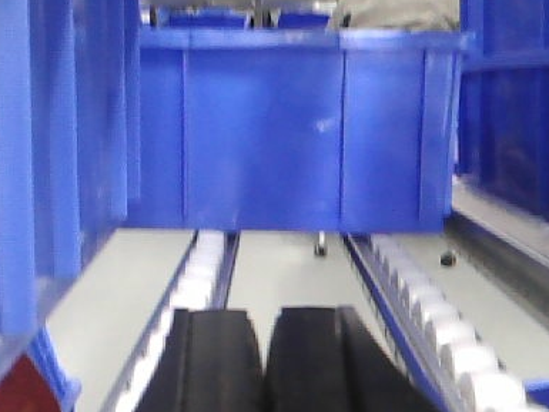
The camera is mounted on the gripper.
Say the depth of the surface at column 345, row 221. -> Around 620 mm
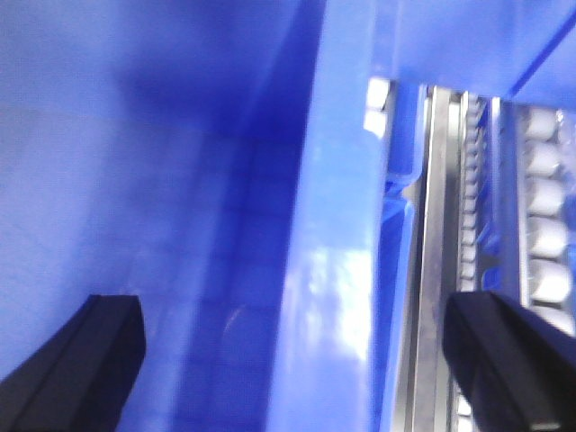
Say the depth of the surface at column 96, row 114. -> Around 318 mm
